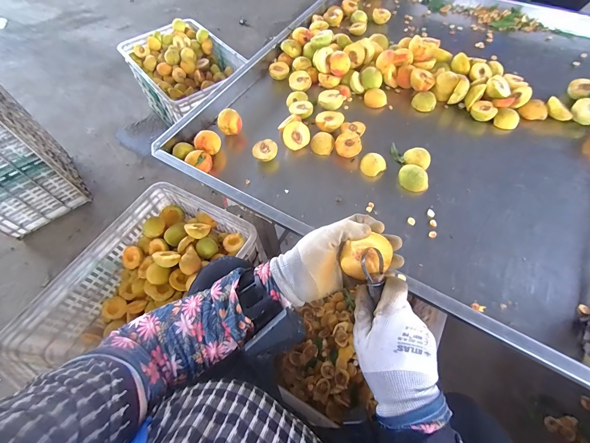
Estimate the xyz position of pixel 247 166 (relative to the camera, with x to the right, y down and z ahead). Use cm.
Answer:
(-11.8, -13.8, 69.2)

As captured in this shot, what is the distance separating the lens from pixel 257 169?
66.9cm

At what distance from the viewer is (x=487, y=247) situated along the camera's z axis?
1.747 feet

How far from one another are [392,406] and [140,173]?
1.206 m

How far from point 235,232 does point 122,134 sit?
90.4cm

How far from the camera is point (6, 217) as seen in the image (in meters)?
0.930

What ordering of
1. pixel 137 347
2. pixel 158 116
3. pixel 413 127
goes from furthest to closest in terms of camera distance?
1. pixel 158 116
2. pixel 413 127
3. pixel 137 347

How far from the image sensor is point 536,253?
527 mm

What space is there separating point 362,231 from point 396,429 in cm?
19.6

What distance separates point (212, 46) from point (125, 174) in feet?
2.176

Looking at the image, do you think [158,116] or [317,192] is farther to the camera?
[158,116]

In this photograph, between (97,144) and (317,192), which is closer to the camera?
(317,192)

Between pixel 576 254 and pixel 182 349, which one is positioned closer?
pixel 182 349

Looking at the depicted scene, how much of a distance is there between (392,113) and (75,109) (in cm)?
146.3

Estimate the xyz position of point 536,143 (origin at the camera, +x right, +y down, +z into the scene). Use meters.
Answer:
(0.582, -0.188, 0.672)

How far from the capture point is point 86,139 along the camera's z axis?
129.0 centimetres

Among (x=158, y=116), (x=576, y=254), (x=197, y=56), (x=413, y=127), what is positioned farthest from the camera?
(x=158, y=116)

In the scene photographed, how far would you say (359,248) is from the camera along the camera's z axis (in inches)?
13.18

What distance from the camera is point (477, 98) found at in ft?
2.260

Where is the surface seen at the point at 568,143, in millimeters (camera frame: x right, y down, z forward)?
(652, -186, 666)

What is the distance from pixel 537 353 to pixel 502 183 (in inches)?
14.26

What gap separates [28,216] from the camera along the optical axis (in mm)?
973

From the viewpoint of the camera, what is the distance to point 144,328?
32.4 cm
